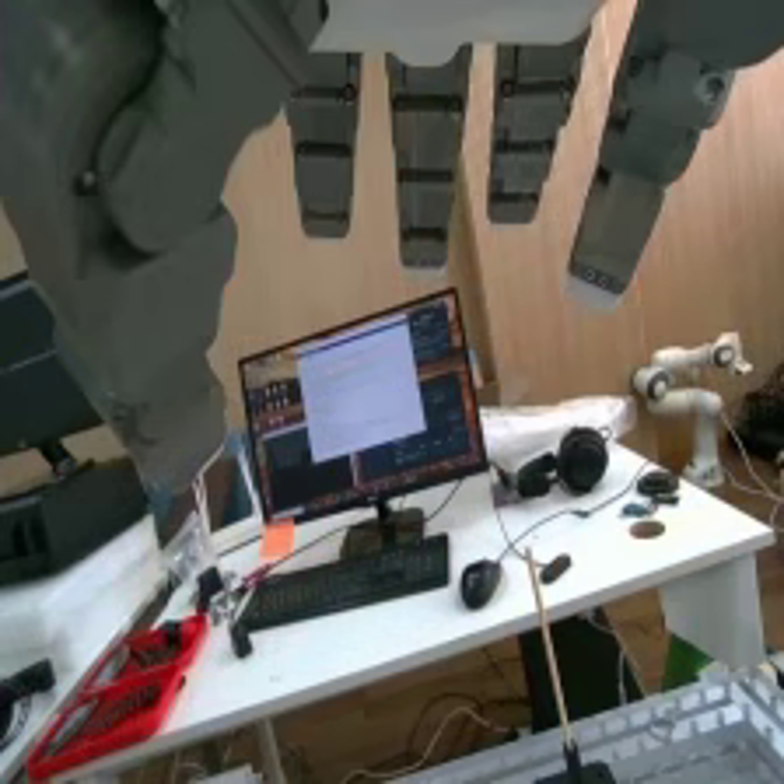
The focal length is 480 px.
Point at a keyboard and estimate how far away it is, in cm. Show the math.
Position in the image: (404, 568)
Edge pixels: (246, 611), (446, 559)
Size in the image = sqrt((446 - 246)^2 + (611 - 559)^2) = 207 px
Physical size: about 41.7 cm
Distance = focal length * physical size / size in the image = 480 * 41.7 / 207 = 96.7 cm
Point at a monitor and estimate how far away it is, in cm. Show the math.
Position in the image: (376, 411)
Edge pixels: (252, 447), (475, 406)
Size in the image = sqrt((475 - 252)^2 + (447 - 406)^2) = 227 px
Physical size: about 53.2 cm
Distance = focal length * physical size / size in the image = 480 * 53.2 / 227 = 112.5 cm
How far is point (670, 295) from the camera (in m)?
2.652
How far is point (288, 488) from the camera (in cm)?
113.2
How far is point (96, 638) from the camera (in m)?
1.062
